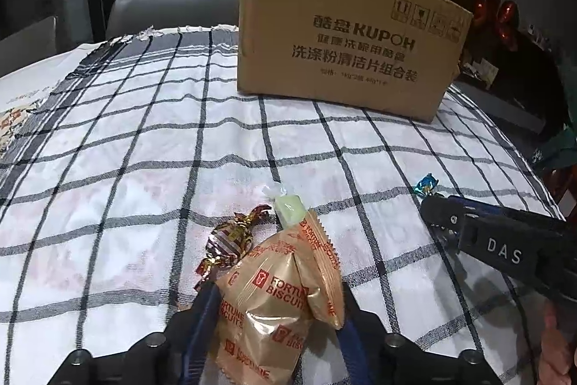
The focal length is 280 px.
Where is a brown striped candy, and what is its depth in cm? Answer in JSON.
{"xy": [229, 243], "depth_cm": 14.1}
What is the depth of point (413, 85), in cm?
24.3
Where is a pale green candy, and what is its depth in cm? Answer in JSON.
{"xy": [289, 210], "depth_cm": 16.4}
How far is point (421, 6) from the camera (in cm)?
17.2
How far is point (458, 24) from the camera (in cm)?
17.6
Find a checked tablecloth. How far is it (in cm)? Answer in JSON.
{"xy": [122, 183], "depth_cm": 17.8}
